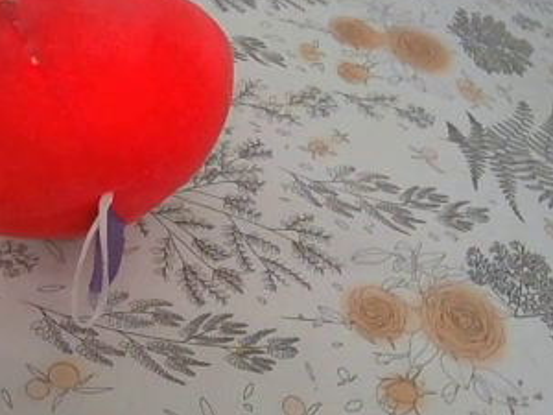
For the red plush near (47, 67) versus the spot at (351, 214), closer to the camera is the red plush near (47, 67).
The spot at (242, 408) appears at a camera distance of 27.5 centimeters.
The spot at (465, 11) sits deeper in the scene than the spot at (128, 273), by 21.6 centimeters.
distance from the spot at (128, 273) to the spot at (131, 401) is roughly 5.7 centimeters
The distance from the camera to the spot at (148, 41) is 24.2 centimeters.
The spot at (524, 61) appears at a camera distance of 49.5 centimeters.
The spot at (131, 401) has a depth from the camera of 26.2 centimeters.
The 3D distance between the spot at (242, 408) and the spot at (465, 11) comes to 34.1 centimeters.
